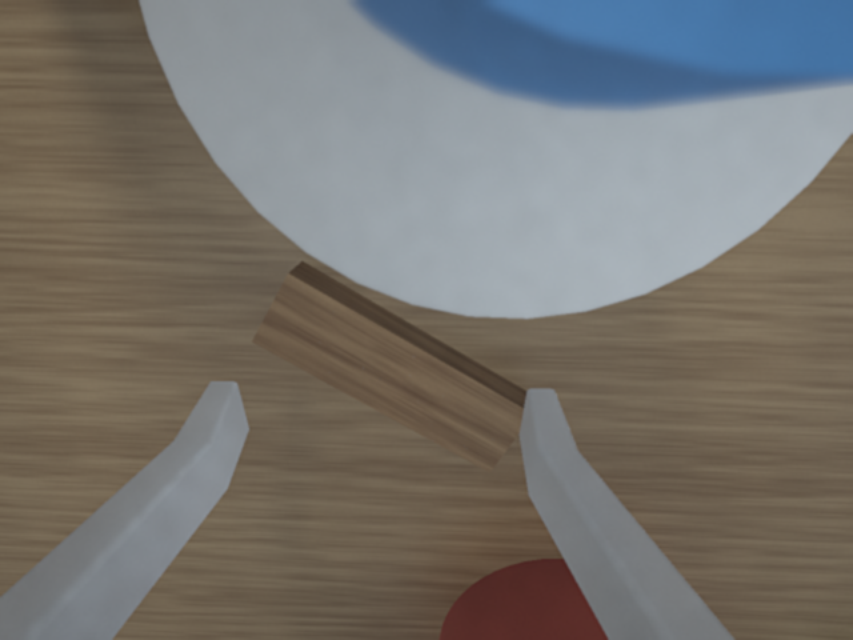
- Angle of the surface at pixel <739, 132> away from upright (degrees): 36°
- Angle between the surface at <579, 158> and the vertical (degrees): 36°
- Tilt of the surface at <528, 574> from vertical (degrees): 6°
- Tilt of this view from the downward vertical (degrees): 19°
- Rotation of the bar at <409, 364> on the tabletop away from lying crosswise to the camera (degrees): 31°
